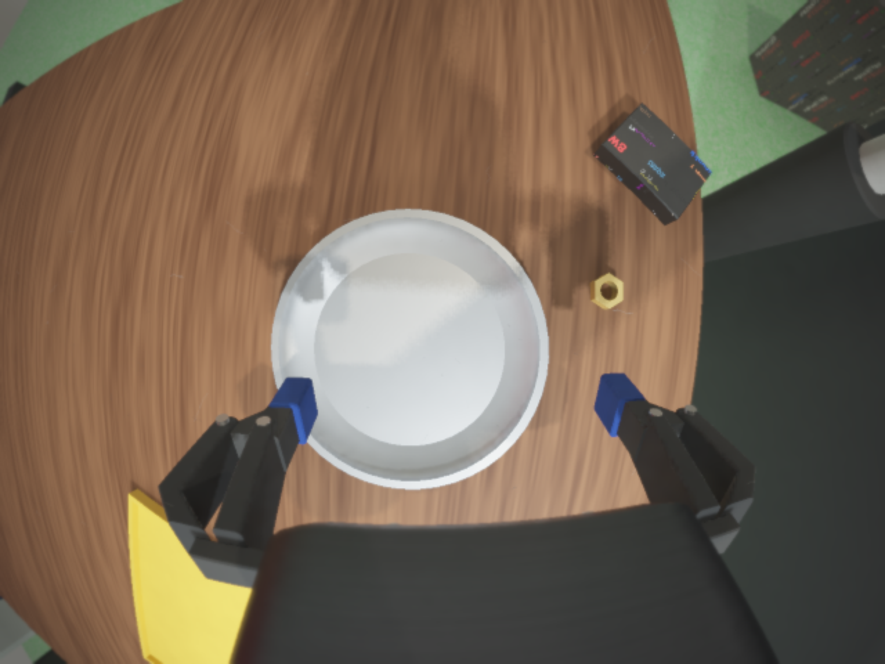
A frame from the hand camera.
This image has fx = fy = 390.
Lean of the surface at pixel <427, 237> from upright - 62 degrees
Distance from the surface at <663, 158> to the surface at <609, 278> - 77 mm
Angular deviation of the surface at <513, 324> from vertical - 66 degrees
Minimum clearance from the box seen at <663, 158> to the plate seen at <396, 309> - 80 mm
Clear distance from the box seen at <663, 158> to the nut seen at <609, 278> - 48 mm
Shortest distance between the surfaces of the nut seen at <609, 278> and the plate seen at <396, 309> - 31 mm
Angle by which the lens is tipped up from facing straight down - 3 degrees
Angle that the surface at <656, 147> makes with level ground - 0 degrees
